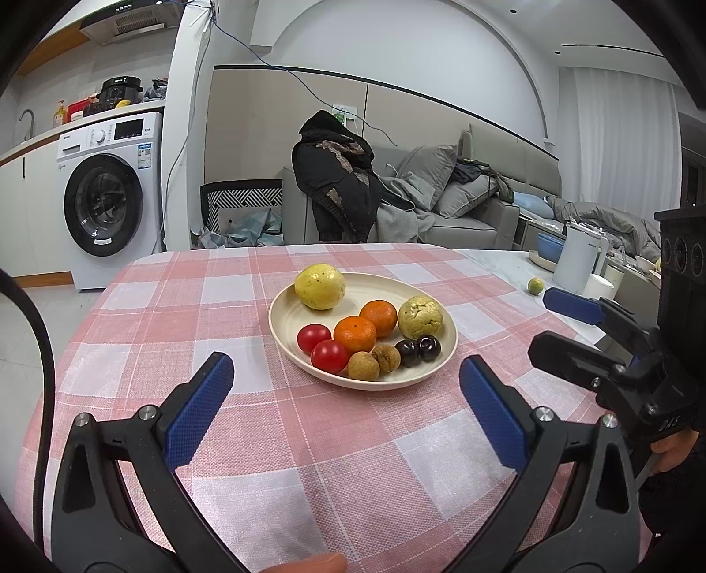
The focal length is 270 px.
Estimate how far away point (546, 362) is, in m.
0.10
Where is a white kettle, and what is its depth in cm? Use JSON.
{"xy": [574, 275], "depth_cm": 66.4}
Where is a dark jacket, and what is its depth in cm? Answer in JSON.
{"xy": [332, 160], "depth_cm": 95.7}
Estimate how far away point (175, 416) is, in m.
0.06
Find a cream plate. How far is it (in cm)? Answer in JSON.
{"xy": [287, 317], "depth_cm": 28.5}
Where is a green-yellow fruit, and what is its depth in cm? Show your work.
Location: (320, 285)
Edge pixels: (303, 303), (337, 269)
Apparent size = √((337 − 303)² + (303 − 269)²) = 48 px
Actual size ≈ 5.2 cm
Depth = focal length × actual size ÷ apparent size = 270 × 5.2 ÷ 48 = 29.2 cm
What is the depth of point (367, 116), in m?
1.58
